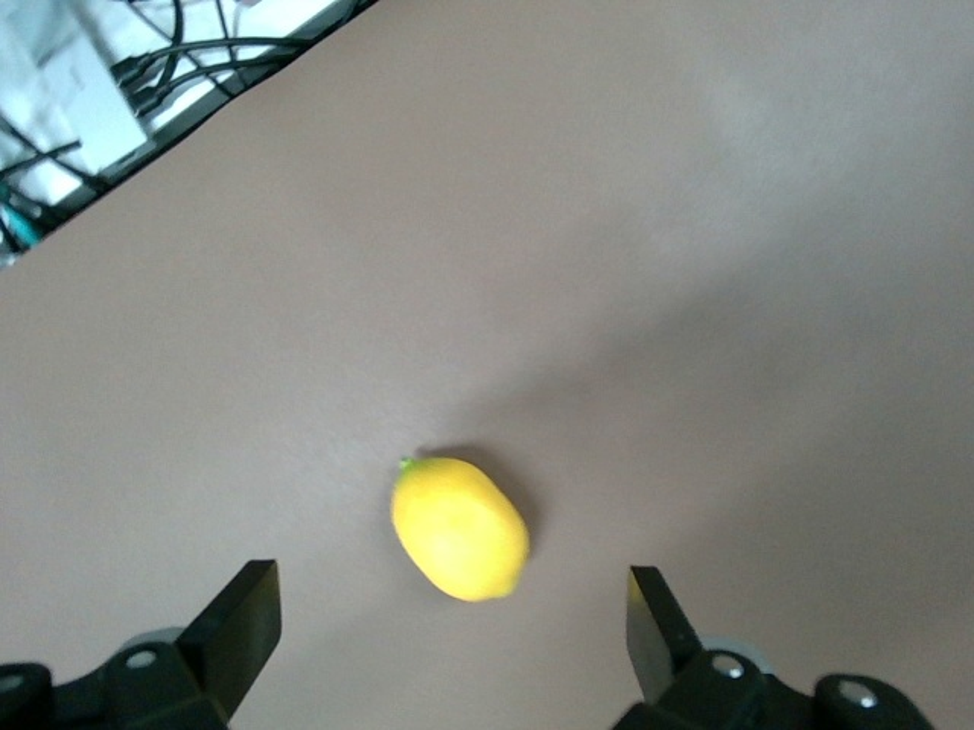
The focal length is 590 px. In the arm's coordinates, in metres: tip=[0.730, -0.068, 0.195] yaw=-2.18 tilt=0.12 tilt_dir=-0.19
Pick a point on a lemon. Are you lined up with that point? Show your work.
Lemon: pixel (461, 531)
Going straight down, the gripper lands at: (487, 491)
Gap right in the picture ≈ -0.013 m
Gap up in the picture ≈ -0.019 m
Picture right, in the arm's axes = (cos(yaw), sin(yaw)) = (cos(-2.18), sin(-2.18)) = (-0.572, -0.820)
Picture up, in the arm's axes = (-sin(yaw), cos(yaw)) = (0.820, -0.572)
Move = gap right × picture right + gap up × picture up = -0.013 × (-0.572, -0.820) + (-0.019) × (0.820, -0.572) = (-0.008, 0.022) m
Target = tip + move = (0.730, -0.068) + (-0.008, 0.022) = (0.722, -0.046) m
Distance to move = √((-0.008)² + 0.022²) = 0.023 m
Lined up (within 0.02 m)? 0.023 ≥ 0.02, so no
